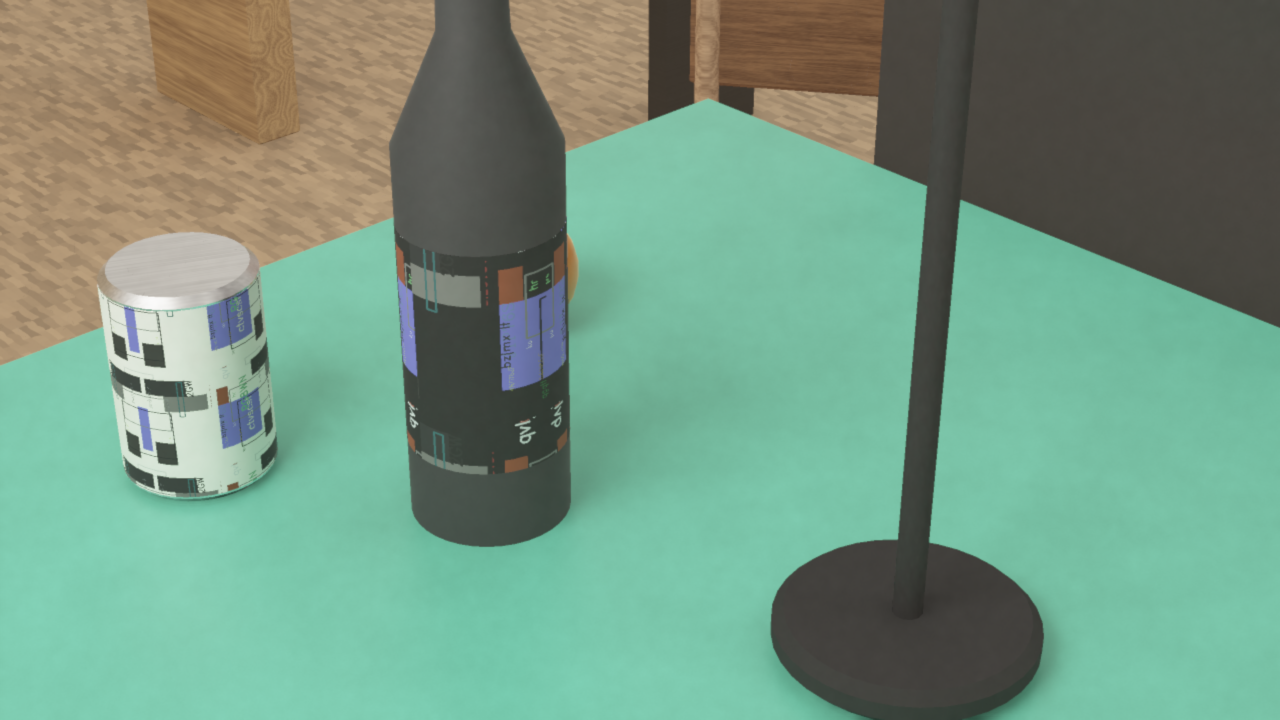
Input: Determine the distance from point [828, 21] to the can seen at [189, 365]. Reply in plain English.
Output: The distance separating point [828, 21] and the can seen at [189, 365] is roughly 1492 millimetres.
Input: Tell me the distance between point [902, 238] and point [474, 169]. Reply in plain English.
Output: A string stretched from point [902, 238] to point [474, 169] would measure 433 millimetres.
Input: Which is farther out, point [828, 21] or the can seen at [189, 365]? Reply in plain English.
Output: Comparing how far point [828, 21] and the can seen at [189, 365] are from the camera, the farther is point [828, 21].
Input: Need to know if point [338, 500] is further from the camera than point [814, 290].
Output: No.
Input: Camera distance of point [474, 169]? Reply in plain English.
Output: Looking through the camera, point [474, 169] is about 854 millimetres away.
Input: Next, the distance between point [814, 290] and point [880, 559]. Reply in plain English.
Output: The vector from point [814, 290] to point [880, 559] has a length of 287 millimetres.
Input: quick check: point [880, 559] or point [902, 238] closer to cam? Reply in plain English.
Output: Weighing point [880, 559] against point [902, 238] for camera distance, the nearer is point [880, 559].
